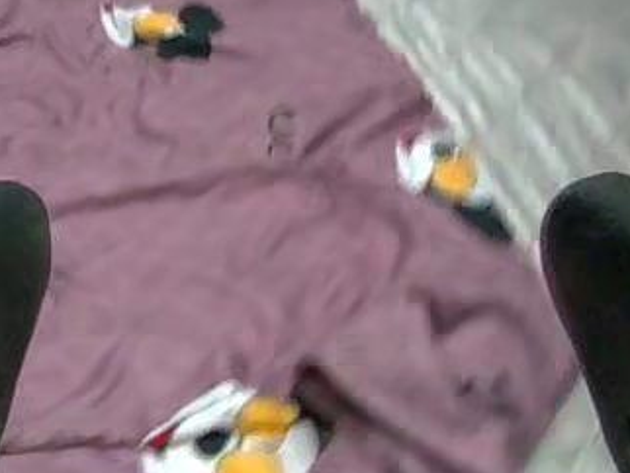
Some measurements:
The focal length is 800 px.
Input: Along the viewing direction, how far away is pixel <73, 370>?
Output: 467 millimeters
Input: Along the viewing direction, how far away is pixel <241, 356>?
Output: 492 millimeters
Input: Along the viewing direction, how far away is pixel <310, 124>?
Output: 686 millimeters
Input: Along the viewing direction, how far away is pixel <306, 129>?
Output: 681 millimeters
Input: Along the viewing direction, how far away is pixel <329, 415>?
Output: 445 millimeters
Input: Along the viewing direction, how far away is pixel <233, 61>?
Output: 758 millimeters
